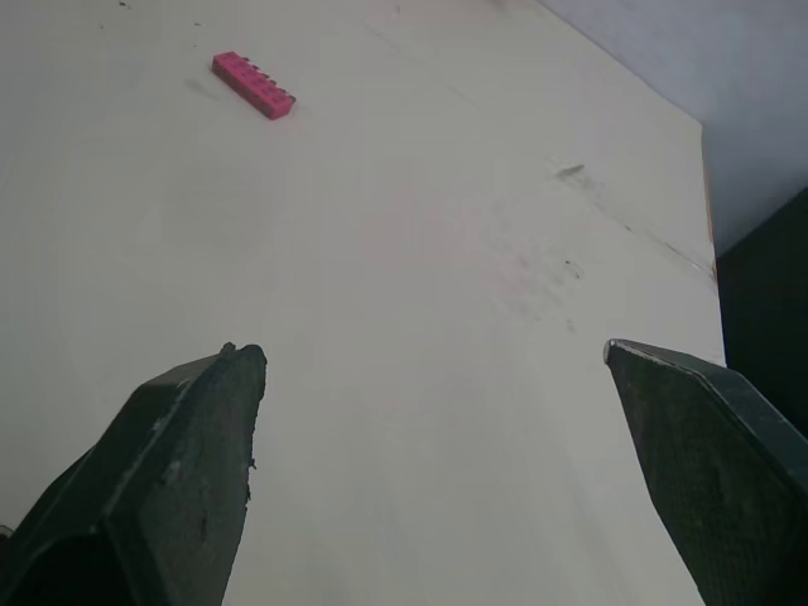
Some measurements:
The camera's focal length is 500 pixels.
Before I go further, how long is the bit holder seen at (x=253, y=83) (meters)? No need to be exact. Just the number. -> 0.05
How far does the camera sit from the bit holder seen at (x=253, y=83) (meters)? No need to be exact. Just the number. -> 0.26
